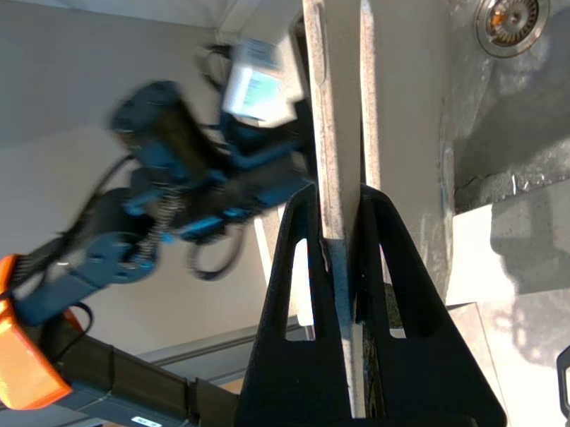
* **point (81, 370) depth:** 39.1 centimeters
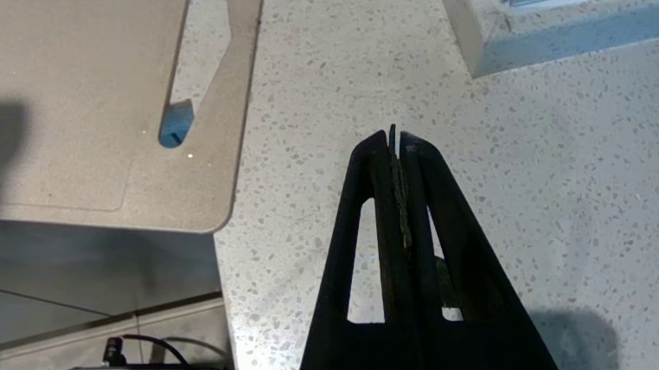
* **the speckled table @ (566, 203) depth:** 29.9 centimeters
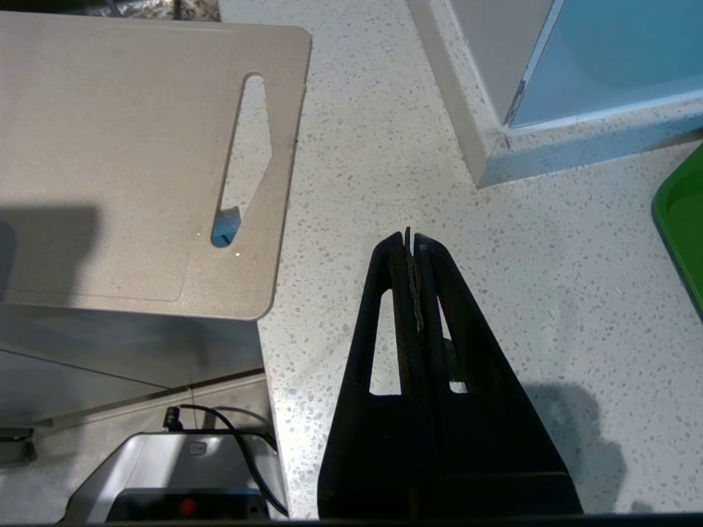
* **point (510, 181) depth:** 31.9 centimeters
